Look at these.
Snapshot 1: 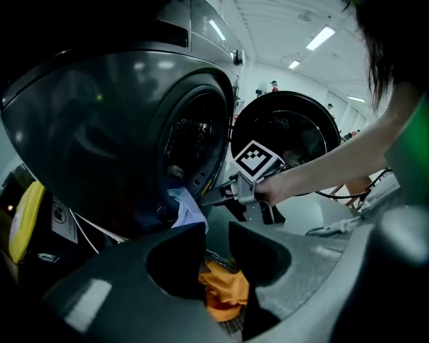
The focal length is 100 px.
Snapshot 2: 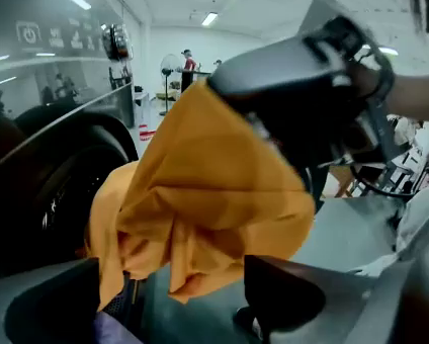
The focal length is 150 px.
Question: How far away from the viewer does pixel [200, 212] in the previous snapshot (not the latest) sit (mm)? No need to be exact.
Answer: 288 mm.

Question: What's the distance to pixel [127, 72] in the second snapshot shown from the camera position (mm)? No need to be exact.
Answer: 225 mm.

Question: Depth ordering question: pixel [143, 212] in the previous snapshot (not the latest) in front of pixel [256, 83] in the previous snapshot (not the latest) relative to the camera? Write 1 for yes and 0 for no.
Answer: 1

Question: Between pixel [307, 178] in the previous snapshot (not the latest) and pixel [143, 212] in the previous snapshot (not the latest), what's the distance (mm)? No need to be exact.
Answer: 290 mm.

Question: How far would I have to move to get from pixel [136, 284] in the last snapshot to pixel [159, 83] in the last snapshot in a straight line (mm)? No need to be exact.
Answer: 5040 mm.

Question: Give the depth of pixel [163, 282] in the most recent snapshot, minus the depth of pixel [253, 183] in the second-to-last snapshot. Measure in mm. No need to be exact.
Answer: 368 mm.

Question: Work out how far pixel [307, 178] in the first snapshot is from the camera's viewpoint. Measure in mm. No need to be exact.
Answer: 133 mm.

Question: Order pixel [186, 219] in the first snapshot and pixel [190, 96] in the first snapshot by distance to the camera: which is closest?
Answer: Pixel [190, 96] in the first snapshot.

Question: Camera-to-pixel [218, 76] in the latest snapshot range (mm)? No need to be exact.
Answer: 103 mm.

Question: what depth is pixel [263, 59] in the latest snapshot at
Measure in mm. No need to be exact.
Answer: 94 mm.

